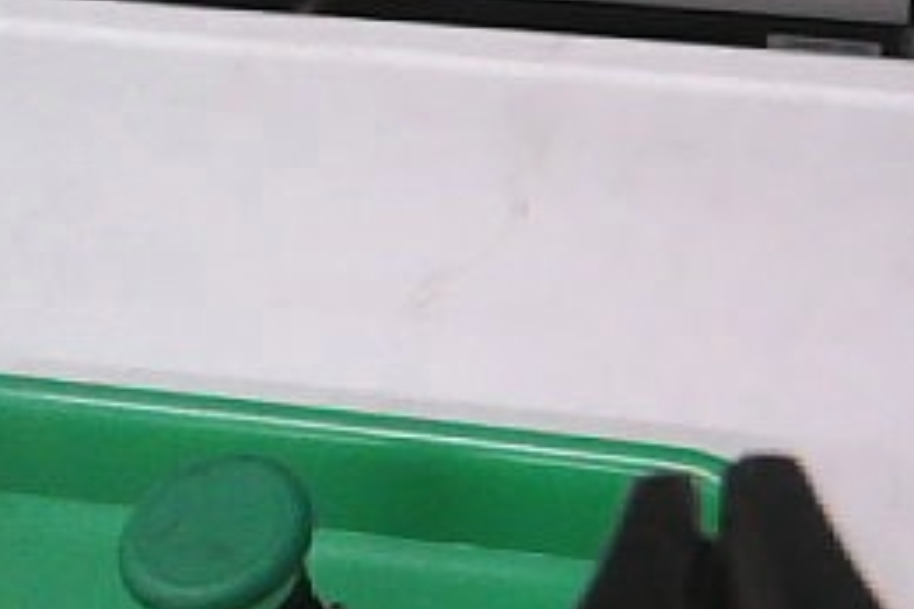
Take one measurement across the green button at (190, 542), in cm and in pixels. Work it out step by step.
Physical size ≈ 3.7 cm
Edge pixels: (120, 542), (309, 542)
Apparent size = 309 − 120 = 189 px
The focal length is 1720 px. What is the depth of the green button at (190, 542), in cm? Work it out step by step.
Distance from the camera = focal length × physical size / apparent size = 1720 × 3.7 / 189 = 33.7 cm
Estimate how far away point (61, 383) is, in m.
0.447
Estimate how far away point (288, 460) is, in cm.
43.5
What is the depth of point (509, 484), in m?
0.427
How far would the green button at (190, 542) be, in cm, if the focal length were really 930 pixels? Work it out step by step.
Distance from the camera = focal length × physical size / apparent size = 930 × 3.7 / 189 = 18.2 cm
